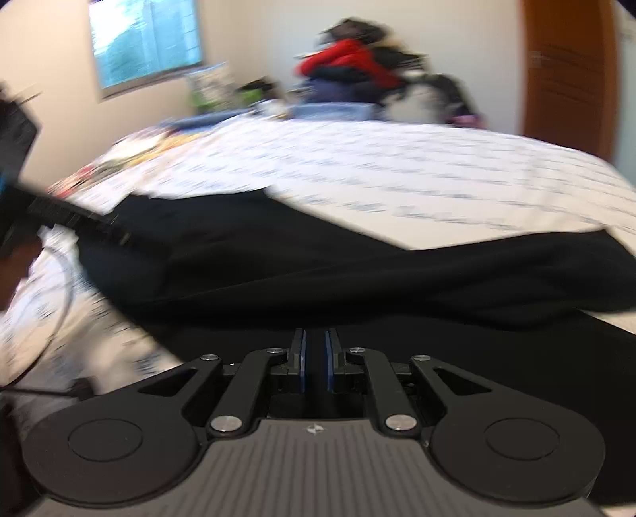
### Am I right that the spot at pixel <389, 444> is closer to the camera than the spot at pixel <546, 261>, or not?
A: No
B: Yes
B

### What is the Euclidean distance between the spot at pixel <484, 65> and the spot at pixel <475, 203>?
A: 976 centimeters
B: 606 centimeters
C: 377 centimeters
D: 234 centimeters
D

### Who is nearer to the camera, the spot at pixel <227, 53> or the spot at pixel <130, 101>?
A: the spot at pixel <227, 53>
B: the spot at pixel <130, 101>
B

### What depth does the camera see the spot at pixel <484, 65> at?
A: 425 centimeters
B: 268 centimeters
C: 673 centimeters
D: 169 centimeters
D

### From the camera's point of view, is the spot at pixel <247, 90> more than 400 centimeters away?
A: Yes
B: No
B

